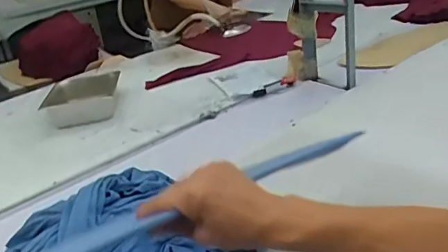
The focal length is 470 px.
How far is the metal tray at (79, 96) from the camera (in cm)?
180.4
